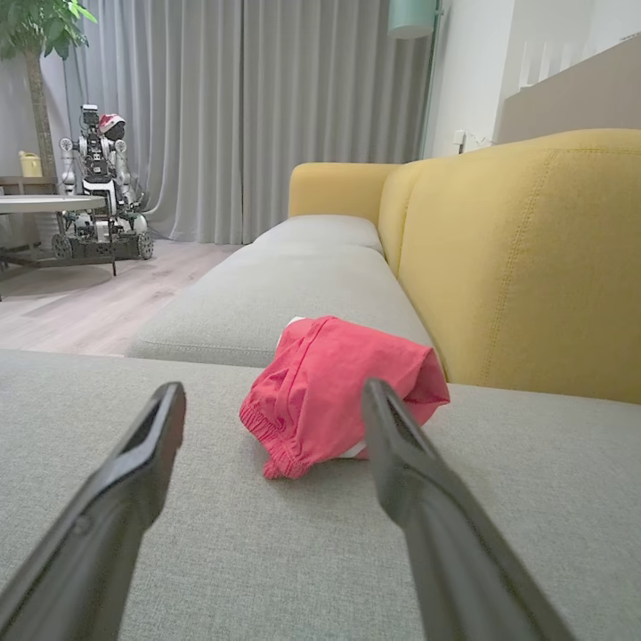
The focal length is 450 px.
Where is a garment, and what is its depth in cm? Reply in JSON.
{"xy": [303, 419], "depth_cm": 31.0}
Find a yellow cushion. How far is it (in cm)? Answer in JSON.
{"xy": [575, 228], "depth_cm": 53.5}
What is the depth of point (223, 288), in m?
1.00
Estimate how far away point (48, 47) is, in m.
2.91
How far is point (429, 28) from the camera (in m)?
2.71
